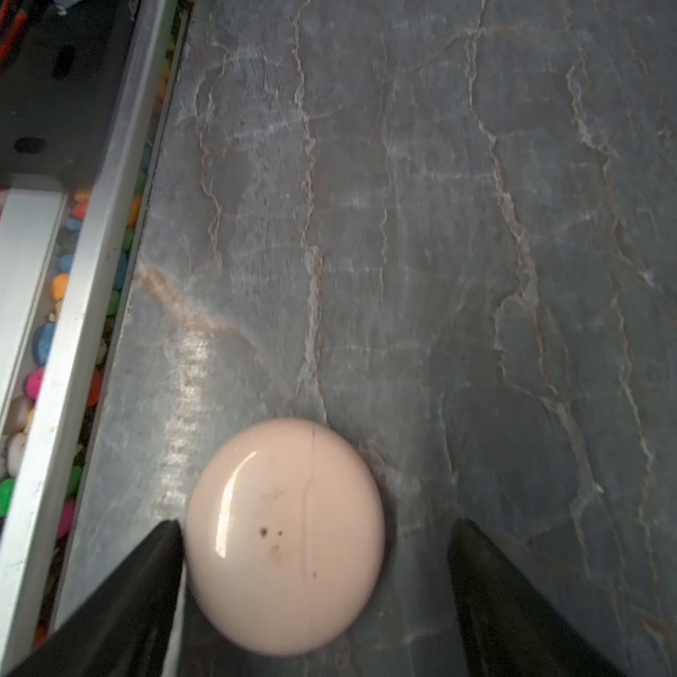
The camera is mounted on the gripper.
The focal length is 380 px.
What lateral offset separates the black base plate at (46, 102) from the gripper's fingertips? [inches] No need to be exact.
left: 4 in
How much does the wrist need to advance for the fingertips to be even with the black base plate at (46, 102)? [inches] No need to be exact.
4 in
